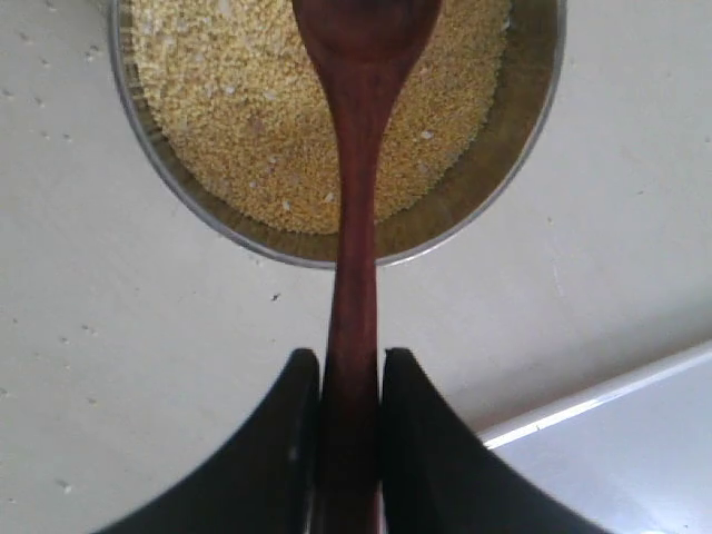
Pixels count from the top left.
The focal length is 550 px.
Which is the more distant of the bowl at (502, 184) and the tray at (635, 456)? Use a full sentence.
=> Of the bowl at (502, 184) and the tray at (635, 456), the one farther from the camera is the tray.
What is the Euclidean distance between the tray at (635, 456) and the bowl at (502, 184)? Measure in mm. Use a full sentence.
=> The distance from the tray at (635, 456) to the bowl at (502, 184) is 245 mm.
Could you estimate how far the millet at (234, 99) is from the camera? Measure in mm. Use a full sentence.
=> Judging by eye, the millet at (234, 99) is 175 mm from the camera.
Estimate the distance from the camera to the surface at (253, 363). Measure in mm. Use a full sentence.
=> Looking through the camera, the surface at (253, 363) is about 250 mm away.
